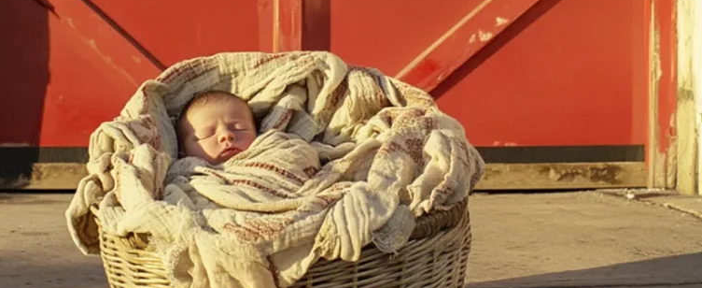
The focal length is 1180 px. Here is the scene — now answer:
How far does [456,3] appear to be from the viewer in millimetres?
5239

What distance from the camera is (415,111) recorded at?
298 centimetres

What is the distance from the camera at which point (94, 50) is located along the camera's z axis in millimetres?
5150

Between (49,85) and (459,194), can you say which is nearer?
(459,194)

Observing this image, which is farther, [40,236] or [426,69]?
[426,69]

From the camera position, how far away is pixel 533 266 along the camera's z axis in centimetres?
370

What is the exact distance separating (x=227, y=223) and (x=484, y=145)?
9.79ft

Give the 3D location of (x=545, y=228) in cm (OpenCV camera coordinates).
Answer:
(72, 31, 438)

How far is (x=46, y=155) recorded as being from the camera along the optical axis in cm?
520

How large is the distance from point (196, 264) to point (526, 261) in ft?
5.28

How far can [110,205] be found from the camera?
260 centimetres

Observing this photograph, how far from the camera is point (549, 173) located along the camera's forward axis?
17.5 feet

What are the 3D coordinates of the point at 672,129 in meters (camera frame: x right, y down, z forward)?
(1.42, -0.06, 5.28)

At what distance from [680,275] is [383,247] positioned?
1.38 metres

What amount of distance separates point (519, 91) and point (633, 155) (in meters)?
0.60

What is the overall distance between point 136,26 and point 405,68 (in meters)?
1.21

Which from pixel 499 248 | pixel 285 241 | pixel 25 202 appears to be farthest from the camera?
pixel 25 202

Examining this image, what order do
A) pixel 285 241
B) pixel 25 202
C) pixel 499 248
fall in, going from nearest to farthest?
1. pixel 285 241
2. pixel 499 248
3. pixel 25 202

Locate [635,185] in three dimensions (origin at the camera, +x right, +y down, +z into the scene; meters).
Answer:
(1.28, 0.19, 5.37)

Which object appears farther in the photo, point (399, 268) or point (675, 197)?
point (675, 197)

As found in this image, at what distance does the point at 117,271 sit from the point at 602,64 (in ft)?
10.5

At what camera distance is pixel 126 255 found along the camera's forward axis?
2585mm

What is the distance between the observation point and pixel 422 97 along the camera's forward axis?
10.3 ft
